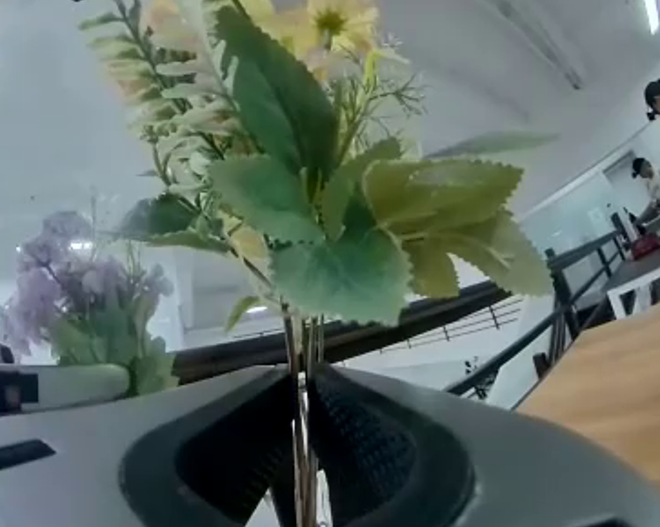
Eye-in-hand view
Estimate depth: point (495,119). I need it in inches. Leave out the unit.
146.3
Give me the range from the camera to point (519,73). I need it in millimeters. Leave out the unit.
2864
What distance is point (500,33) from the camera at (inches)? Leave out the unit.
88.8
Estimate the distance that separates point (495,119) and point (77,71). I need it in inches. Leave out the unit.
217.2
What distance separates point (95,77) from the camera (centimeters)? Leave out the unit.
170.1
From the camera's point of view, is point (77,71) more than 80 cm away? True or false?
True
